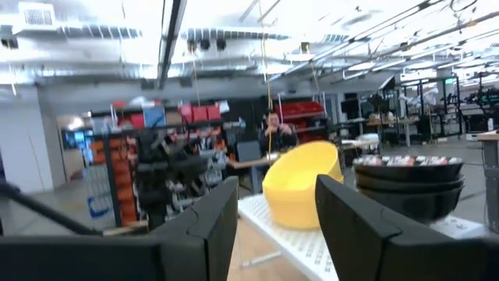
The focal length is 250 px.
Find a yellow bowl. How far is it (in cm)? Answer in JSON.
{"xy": [309, 161], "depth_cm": 40.5}
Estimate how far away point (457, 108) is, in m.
4.610
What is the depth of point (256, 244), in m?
0.601
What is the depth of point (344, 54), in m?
4.767
